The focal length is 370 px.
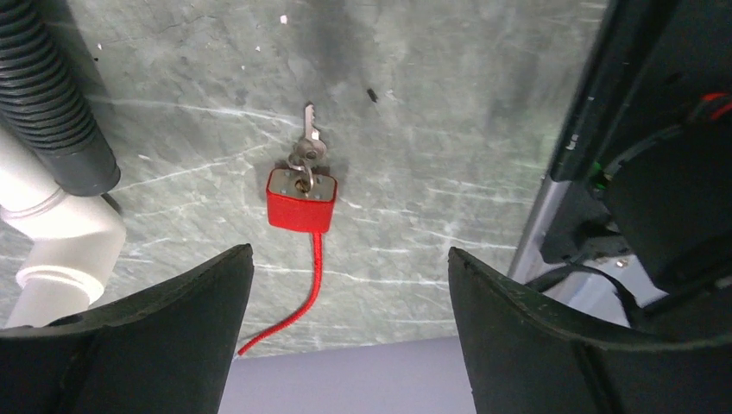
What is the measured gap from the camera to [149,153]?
0.577 feet

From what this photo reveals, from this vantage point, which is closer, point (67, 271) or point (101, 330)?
point (101, 330)

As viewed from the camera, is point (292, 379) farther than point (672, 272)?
Yes

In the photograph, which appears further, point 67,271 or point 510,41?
point 67,271

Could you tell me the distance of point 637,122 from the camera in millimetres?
168

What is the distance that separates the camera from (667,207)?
0.503 ft

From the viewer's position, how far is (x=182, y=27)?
132 millimetres

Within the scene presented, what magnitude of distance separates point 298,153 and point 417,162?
0.061m

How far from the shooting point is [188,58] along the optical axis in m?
0.141

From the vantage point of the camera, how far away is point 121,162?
0.179m

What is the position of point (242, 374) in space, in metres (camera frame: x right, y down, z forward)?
(-0.142, 0.191, 0.427)

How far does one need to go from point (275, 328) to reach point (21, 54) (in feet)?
0.920

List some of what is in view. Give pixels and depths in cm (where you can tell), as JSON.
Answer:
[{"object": "black hose", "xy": [60, 103], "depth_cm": 13.2}, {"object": "table", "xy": [483, 103], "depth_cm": 16.7}, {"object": "red cable", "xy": [317, 272]}, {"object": "white pipe", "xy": [52, 241], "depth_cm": 16.7}, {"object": "red padlock", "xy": [300, 200], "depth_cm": 17.9}, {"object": "key", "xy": [306, 145], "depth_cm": 17.8}]

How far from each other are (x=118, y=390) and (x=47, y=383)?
16mm

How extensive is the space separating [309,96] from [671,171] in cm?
15.7

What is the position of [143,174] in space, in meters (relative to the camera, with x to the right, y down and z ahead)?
(-0.111, -0.017, 0.186)

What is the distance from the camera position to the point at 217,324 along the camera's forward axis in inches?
4.40

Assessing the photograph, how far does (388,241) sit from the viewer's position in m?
0.249
